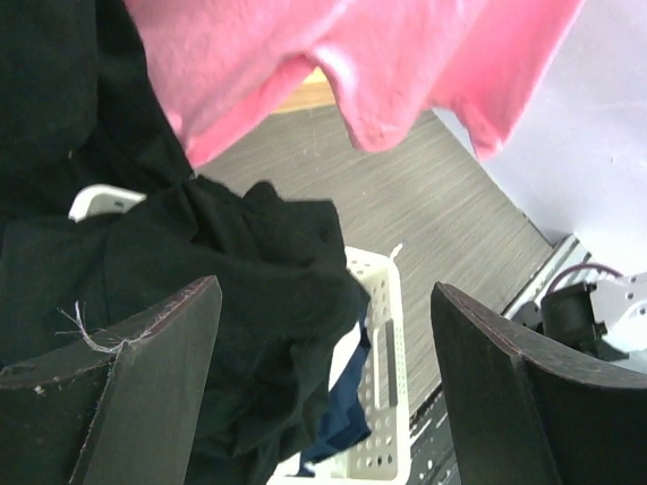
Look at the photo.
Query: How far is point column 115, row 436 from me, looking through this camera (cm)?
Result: 7.8 cm
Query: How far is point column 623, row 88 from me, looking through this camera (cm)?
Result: 62.2 cm
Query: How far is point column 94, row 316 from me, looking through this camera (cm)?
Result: 22.0 cm
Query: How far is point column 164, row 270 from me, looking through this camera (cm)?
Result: 22.7 cm
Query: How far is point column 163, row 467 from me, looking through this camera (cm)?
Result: 10.2 cm
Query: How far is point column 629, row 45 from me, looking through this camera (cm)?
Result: 59.7 cm
